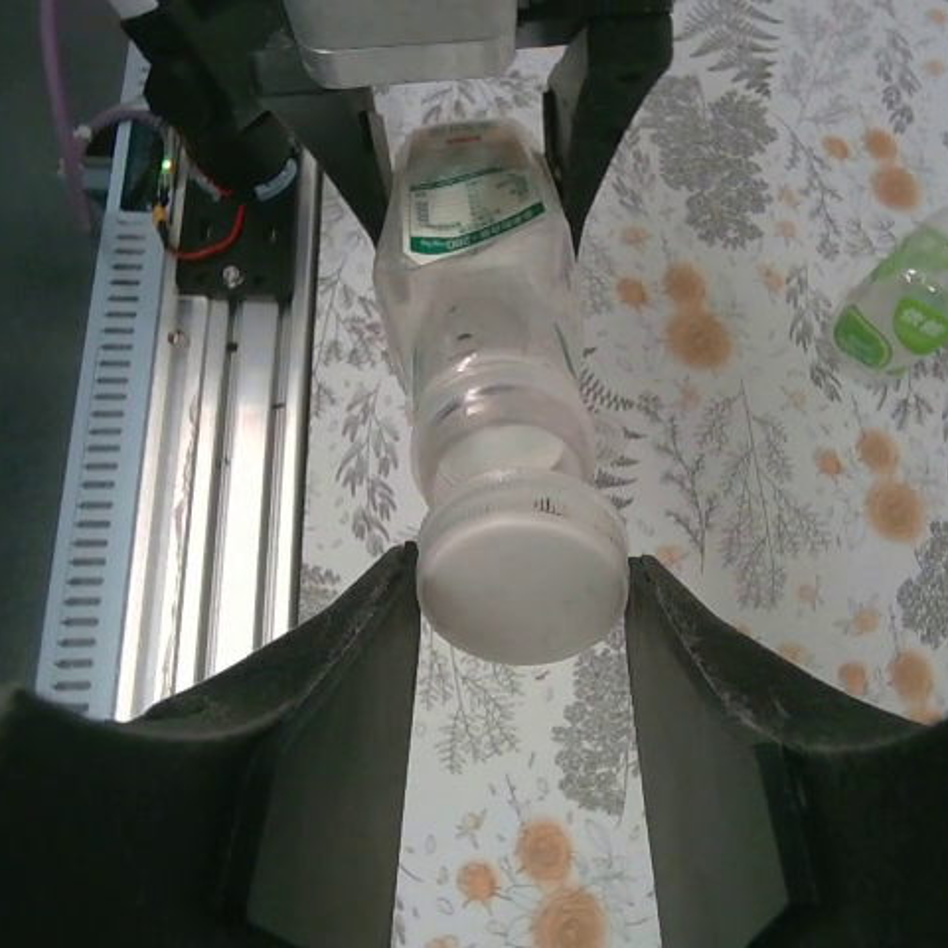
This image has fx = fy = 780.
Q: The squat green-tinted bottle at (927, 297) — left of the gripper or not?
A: no
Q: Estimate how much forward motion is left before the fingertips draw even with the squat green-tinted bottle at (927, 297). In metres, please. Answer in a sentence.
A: In the pointing direction, the distance still to close between the jaws and the squat green-tinted bottle at (927, 297) is 0.282 m.
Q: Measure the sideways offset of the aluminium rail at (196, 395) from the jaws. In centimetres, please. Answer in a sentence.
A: To line the gripper up with the aluminium rail at (196, 395), it needs to move 20.4 cm left.
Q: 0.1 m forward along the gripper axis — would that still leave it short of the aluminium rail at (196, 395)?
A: yes
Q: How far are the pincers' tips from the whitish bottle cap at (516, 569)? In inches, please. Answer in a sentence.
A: Distance from the claw tips to the whitish bottle cap at (516, 569) is estimated at 0.5 in.
